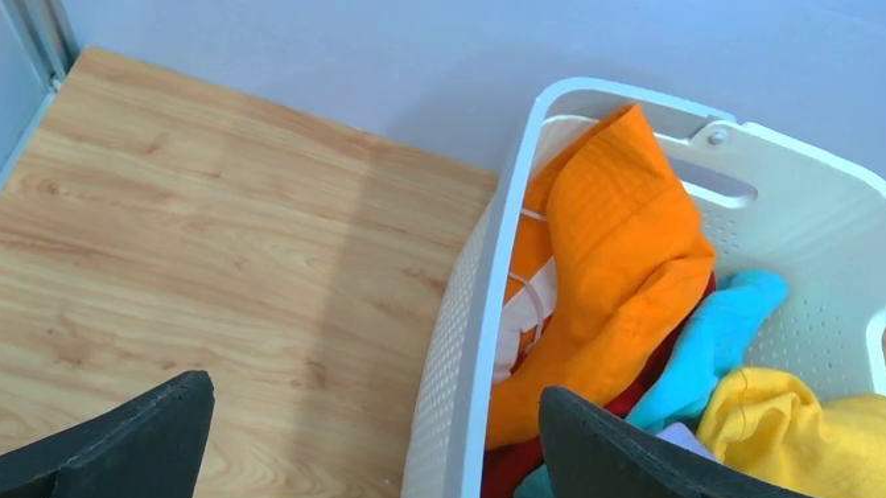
Prompt: Would turning the camera left swing it toward or away from the white perforated basket at (823, 227)?
Response: Away from.

Prompt: Laying a cloth over one half of the frame, right or left, which half leaves the yellow hat at (839, 449) uncovered?
Response: Left.

